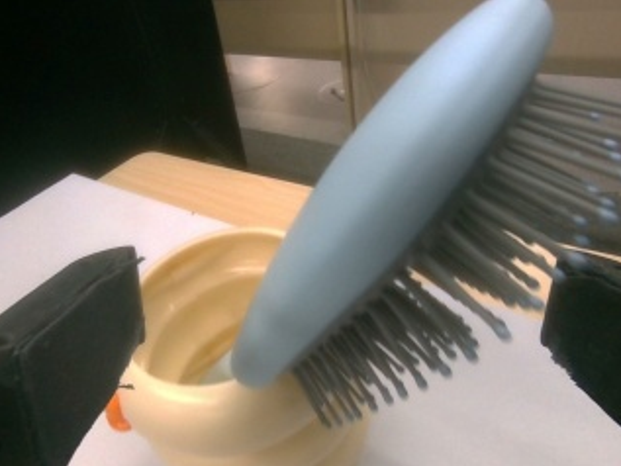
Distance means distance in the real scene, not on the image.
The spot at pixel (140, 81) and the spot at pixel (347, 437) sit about 139 centimeters from each other.
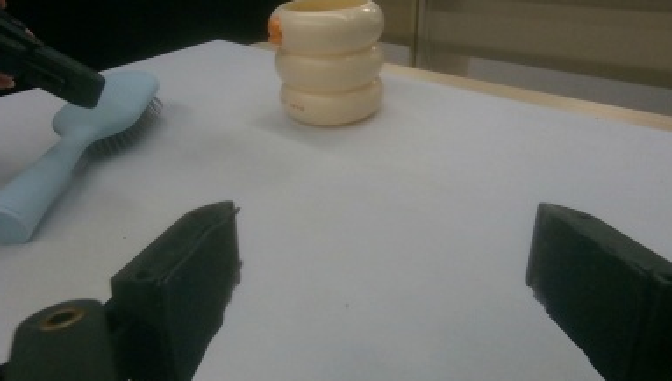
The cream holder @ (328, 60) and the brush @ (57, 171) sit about 22 centimeters from each other.
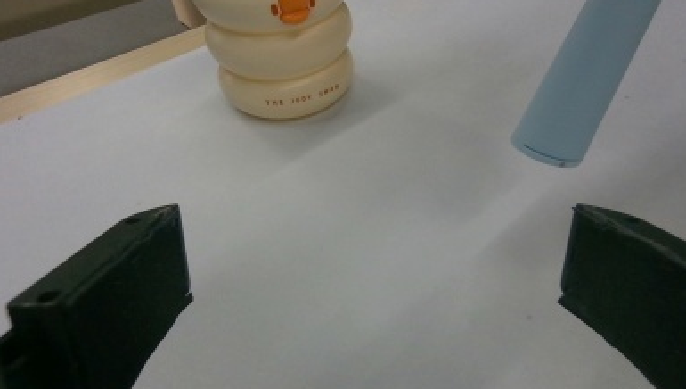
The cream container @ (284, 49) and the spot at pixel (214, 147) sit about 8 centimeters from each other.
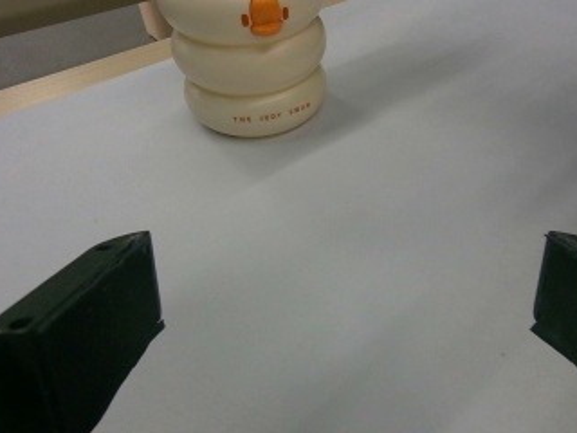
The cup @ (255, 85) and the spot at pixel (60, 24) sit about 163 centimeters from each other.
